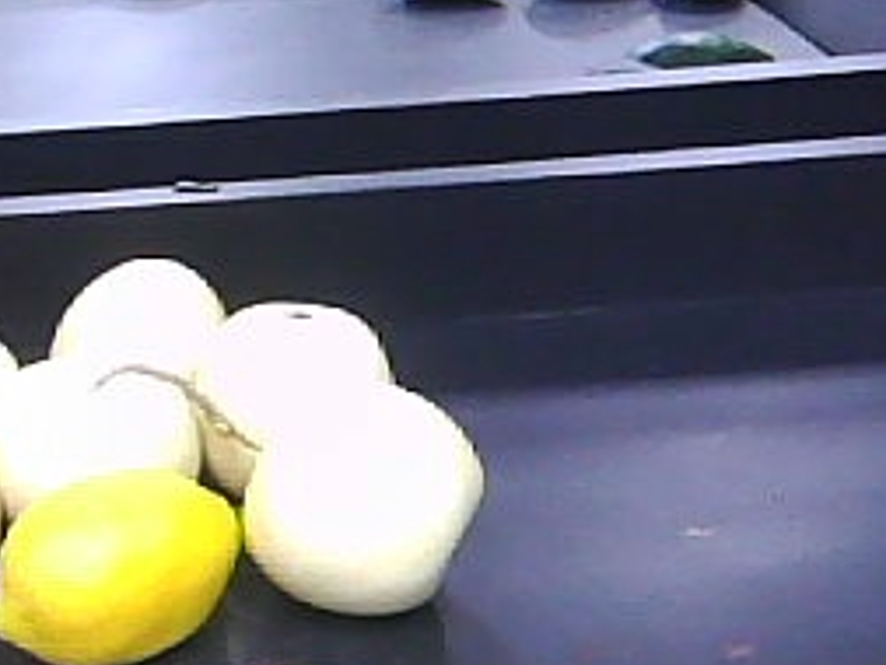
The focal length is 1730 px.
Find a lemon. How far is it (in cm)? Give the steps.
Pixel: (120, 558)
Edges: (115, 474), (115, 663)
Size in pixels = 663 - 474 = 189 px
Physical size ≈ 6.5 cm
Depth = focal length × physical size / size in pixels = 1730 × 6.5 / 189 = 59.5 cm
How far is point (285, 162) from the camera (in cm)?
92.0
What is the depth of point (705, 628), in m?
0.60
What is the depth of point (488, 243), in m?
0.83
